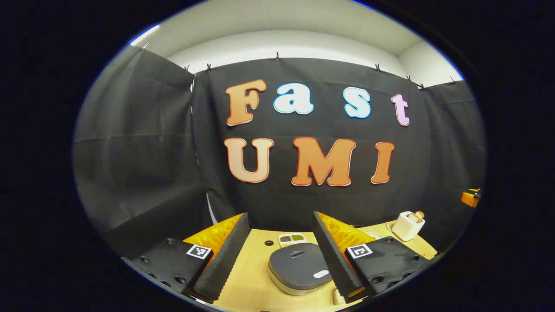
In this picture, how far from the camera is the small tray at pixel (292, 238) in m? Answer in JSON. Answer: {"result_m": 0.722}
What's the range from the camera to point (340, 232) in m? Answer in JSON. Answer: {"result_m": 0.097}
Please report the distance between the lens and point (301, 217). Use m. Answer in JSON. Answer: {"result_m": 0.833}
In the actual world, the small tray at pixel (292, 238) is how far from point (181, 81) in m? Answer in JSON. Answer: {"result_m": 1.413}
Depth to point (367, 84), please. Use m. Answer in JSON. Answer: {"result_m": 0.666}
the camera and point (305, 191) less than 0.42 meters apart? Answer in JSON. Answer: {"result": false}
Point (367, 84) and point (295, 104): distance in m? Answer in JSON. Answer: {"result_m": 0.557}
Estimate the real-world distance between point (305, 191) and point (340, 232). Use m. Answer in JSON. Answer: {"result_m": 0.733}
